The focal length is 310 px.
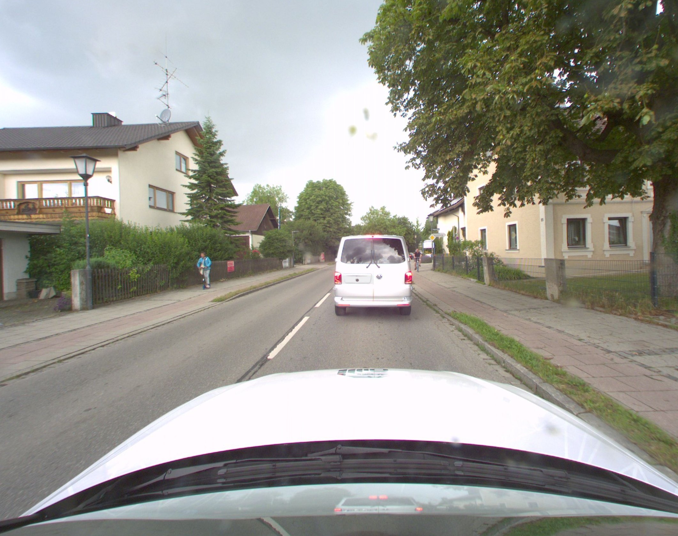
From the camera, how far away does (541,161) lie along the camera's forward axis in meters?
5.33

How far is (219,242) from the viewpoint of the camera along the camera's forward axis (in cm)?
1757

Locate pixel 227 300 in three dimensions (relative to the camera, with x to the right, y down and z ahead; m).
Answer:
(-3.66, 1.05, 10.65)

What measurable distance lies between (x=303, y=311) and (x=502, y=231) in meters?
14.3

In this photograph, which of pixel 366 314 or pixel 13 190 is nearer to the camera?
pixel 366 314

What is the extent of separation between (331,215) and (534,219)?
4073cm

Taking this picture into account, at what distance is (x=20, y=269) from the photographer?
42.4ft

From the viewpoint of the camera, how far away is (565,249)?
533 inches

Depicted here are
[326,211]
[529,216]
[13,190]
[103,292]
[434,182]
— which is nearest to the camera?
[434,182]

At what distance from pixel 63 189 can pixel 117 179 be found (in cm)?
379

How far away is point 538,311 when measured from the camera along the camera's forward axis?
6.87 meters

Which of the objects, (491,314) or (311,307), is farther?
(311,307)

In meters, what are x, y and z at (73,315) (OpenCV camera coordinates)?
(-6.75, 1.18, 8.48)

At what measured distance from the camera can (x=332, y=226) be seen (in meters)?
51.7

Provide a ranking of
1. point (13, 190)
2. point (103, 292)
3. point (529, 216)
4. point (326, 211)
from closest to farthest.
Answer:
point (103, 292)
point (529, 216)
point (13, 190)
point (326, 211)

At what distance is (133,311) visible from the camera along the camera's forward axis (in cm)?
896

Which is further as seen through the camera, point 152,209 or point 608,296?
point 152,209

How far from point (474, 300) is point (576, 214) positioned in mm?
8922

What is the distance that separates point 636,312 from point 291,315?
7143mm

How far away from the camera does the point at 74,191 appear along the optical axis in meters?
17.4

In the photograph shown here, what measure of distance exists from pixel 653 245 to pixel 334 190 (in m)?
51.0

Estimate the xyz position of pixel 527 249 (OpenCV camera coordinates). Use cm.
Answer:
(959, -92, 1515)

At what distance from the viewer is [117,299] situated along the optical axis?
1024cm
